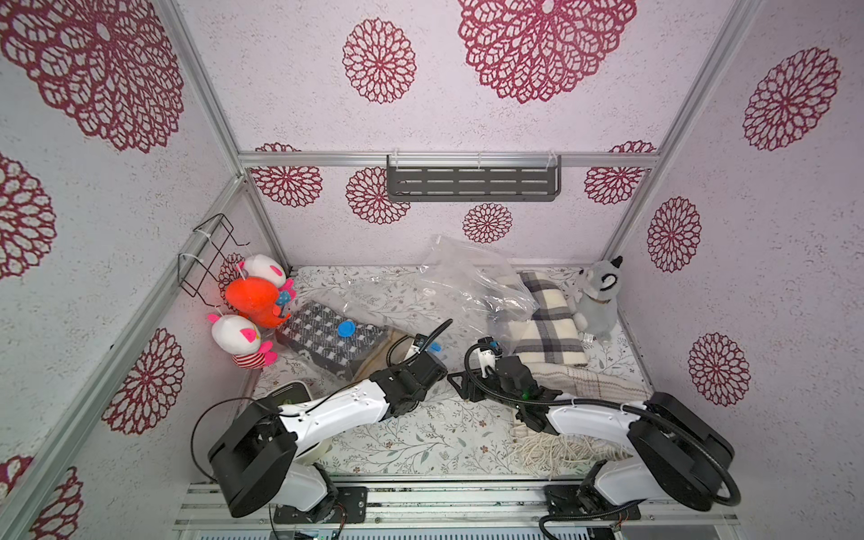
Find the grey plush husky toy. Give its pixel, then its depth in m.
(589, 309), 0.987 m
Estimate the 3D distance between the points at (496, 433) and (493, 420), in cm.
3.1
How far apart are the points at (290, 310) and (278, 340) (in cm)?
15.9
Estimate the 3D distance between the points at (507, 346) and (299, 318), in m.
0.62
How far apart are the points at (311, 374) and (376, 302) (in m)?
0.31
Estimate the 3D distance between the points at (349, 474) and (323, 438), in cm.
37.3
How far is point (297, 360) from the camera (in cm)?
96.7
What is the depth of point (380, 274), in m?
1.22
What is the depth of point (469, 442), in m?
0.85
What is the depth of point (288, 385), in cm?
86.7
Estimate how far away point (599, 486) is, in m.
0.64
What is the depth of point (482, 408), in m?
0.90
